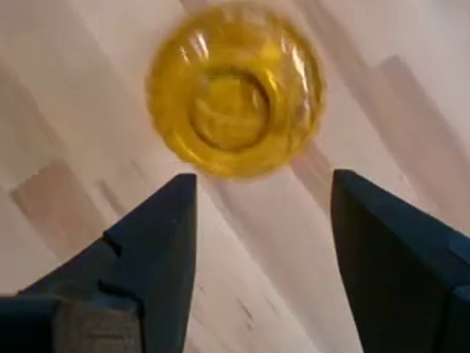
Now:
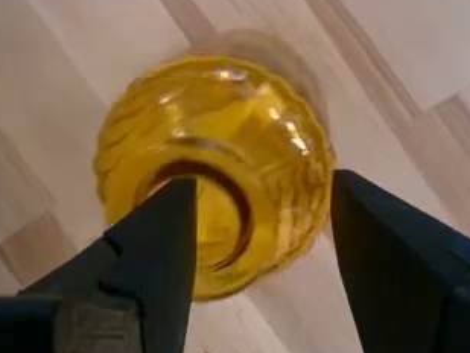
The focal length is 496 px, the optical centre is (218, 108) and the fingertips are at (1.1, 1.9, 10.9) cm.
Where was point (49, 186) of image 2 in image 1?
[61, 135]
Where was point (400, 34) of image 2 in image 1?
[352, 6]
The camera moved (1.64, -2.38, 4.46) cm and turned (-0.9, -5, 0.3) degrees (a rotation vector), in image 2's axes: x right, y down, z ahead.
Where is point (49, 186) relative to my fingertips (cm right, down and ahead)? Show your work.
Match in image 1: (61, 135)
Lens distortion: small
Corrected for the turn = (61, 135) rotated by (0.9, 5, -0.3) degrees = (108, 127)
Shift in x = 108 - 49 = 59 px
Pixels from centre = 108 - 218 = -110 px
Depth = (focal length * move right - pixels from centre * move ahead) / shift = (496 * 1.64 - (-110) * 4.46) / 59 = (813.44 - (-490.6)) / 59 = 1304.04 / 59 = 22.1 cm
Right of the camera = (x - centre x) * depth / focal length = (49 - 218) * 22.1 / 496 = -7.5 cm
Down from the camera = (y - centre y) * depth / focal length = (186 - 108) * 22.1 / 496 = 3.5 cm
From the fingertips = (right, down, depth) - fingertips = (-7.5, 3.5, 22.1) - (1.1, 1.9, 10.9) = (-8.6, 1.6, 11.2) cm
Would the fingertips close on that exact spot? no
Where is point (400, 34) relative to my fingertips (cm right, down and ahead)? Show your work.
Match in image 1: (352, 6)
Lens distortion: small
Corrected for the turn = (352, 6) rotated by (0.9, 5, -0.3) degrees = (400, -6)
Shift in y = -6 - 34 = -40 px
Pixels from centre = -6 - 108 = -114 px
Depth = (focal length * move down - pixels from centre * move ahead) / shift = (496 * (-2.38) - (-114) * 4.46) / (-40) = (-1180.48 - (-508.44)) / (-40) = -672.04 / (-40) = 16.8 cm
Right of the camera = (x - centre x) * depth / focal length = (400 - 218) * 16.8 / 496 = 6.2 cm
Down from the camera = (y - centre y) * depth / focal length = (34 - 108) * 16.8 / 496 = -2.5 cm
From the fingertips = (right, down, depth) - fingertips = (6.2, -2.5, 16.8) - (1.1, 1.9, 10.9) = (5.1, -4.4, 5.9) cm
Would the fingertips close on that exact spot? no
